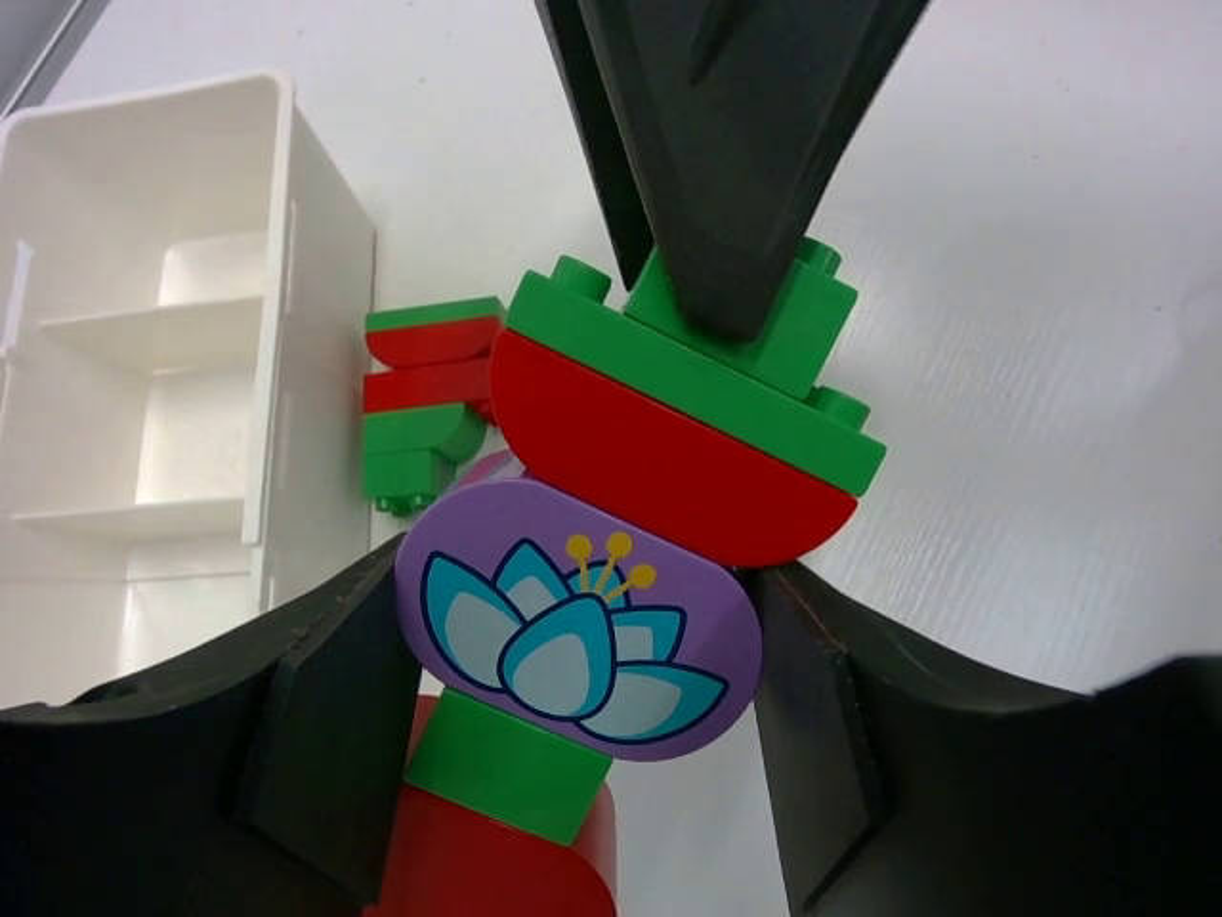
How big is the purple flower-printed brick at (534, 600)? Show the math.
True size ≈ 6.3 cm
Opposite edges: (407, 536), (744, 707)
Size in the image = √((744 − 407)² + (707 − 536)²) = 378 px
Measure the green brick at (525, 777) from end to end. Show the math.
True size ≈ 3.2 cm
Opposite edges: (423, 733), (590, 805)
Size in the image = √((590 − 423)² + (805 − 733)²) = 182 px
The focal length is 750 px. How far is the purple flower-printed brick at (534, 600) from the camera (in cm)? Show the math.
Depth = focal length × true size ÷ size in the image = 750 × 6.3 ÷ 378 = 12.5 cm
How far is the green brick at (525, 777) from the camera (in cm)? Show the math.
Depth = focal length × true size ÷ size in the image = 750 × 3.2 ÷ 182 = 13.2 cm
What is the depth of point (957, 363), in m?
0.324
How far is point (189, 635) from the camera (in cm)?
35.1
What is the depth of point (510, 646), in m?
0.123
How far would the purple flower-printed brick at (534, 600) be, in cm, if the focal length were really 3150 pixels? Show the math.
Depth = focal length × true size ÷ size in the image = 3150 × 6.3 ÷ 378 = 52.5 cm
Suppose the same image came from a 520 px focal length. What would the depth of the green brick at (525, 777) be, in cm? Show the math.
Depth = focal length × true size ÷ size in the image = 520 × 3.2 ÷ 182 = 9.1 cm
